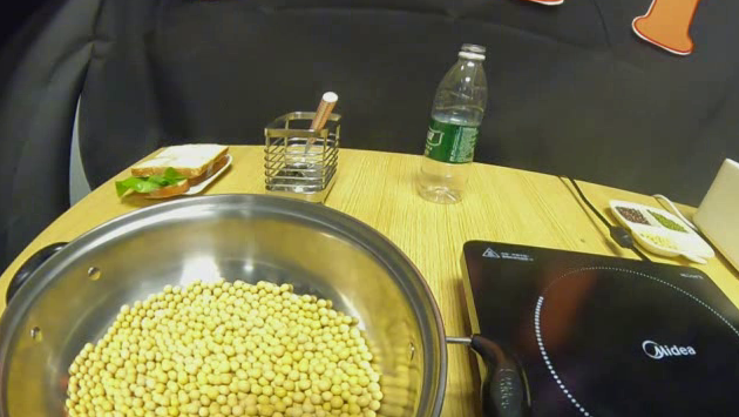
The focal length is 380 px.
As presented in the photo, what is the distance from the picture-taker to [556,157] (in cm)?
69.2

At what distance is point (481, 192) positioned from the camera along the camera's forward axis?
0.53m

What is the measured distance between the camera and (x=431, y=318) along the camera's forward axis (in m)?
0.18

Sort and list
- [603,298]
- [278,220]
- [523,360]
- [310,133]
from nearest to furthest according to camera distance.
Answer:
1. [523,360]
2. [603,298]
3. [278,220]
4. [310,133]

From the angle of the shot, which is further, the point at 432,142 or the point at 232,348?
the point at 432,142

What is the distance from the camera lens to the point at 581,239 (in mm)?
413

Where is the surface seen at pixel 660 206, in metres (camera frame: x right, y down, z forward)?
(0.514, -0.032, 0.531)

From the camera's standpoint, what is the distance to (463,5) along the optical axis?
0.58 m

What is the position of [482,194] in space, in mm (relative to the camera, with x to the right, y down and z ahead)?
(159, -25, 520)

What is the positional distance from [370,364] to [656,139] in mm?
757

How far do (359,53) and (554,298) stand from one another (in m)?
0.61

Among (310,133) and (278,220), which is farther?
(310,133)

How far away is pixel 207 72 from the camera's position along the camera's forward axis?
704 millimetres

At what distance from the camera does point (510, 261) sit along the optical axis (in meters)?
0.26

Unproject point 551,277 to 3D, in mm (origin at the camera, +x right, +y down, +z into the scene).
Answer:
(131, 55, 244)

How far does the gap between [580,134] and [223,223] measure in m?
0.67

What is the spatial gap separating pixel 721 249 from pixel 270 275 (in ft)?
1.97

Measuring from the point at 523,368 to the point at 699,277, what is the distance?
0.25 metres

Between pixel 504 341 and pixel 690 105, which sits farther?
pixel 690 105

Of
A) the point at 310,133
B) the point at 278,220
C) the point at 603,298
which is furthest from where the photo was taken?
the point at 310,133

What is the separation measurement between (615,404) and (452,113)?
0.38m

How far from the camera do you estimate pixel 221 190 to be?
48.9cm

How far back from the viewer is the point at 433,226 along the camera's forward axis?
0.42 meters
